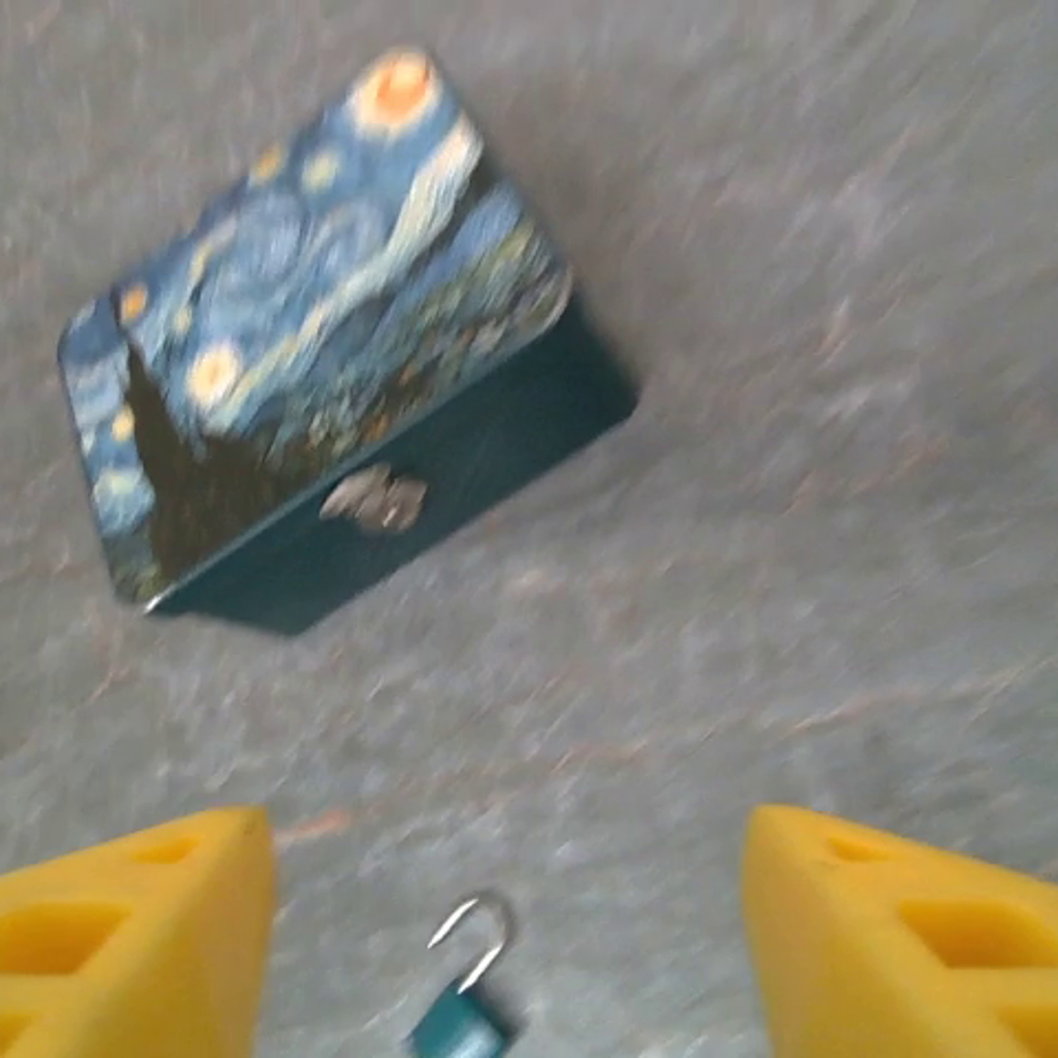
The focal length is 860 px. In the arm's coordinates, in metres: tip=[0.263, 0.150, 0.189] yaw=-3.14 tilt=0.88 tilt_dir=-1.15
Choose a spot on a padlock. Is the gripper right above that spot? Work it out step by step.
Padlock: at (459, 1019)
Going straight down, the gripper lands at: (779, 825)
Error right in the picture ~ -0.098 m
Error up in the picture ~ -0.056 m
Picture right, in the arm's axes = (cos(yaw), sin(yaw)) = (cos(-3.14), sin(-3.14)) = (-1.000, -0.002)
Picture up, in the arm's axes = (-sin(yaw), cos(yaw)) = (0.002, -1.000)
Move = error right * picture right + error up * picture up = -0.098 * (-1.000, -0.002) + (-0.056) * (0.002, -1.000) = (0.098, 0.056) m
Goal = tip + move = (0.263, 0.150) + (0.098, 0.056) = (0.361, 0.206) m
Length of the move = sqrt(0.098**2 + 0.056**2) = 0.113 m
Lined up (within 0.02 m)? 0.113 >= 0.02, so no
